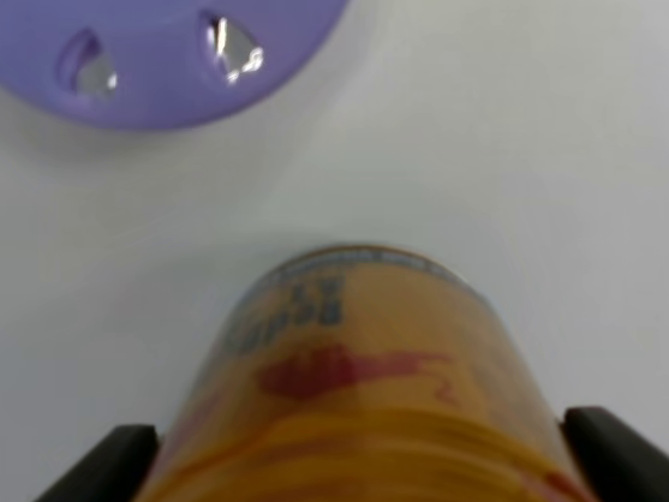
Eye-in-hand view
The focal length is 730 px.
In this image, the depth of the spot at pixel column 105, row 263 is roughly 18.0 cm.
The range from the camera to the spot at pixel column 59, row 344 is 18.5 cm.
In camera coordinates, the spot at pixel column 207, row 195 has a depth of 17.4 cm.
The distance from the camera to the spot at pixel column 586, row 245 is 16.9 cm.
